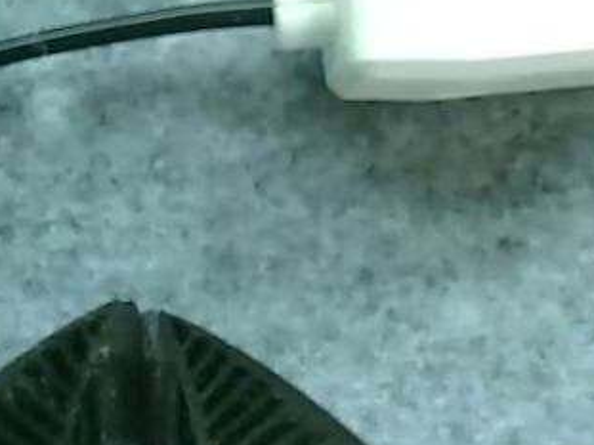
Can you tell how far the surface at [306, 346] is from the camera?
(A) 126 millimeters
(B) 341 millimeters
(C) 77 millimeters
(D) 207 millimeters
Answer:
(A) 126 millimeters
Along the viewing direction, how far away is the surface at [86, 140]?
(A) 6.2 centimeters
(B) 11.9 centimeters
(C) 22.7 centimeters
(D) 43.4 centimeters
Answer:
(B) 11.9 centimeters
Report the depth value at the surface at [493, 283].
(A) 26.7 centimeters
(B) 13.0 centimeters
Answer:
(B) 13.0 centimeters
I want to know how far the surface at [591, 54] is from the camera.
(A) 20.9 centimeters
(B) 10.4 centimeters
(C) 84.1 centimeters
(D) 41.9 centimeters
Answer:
(B) 10.4 centimeters
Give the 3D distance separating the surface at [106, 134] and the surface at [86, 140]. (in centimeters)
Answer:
0.3 centimeters
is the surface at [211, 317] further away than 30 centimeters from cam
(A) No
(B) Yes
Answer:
(A) No
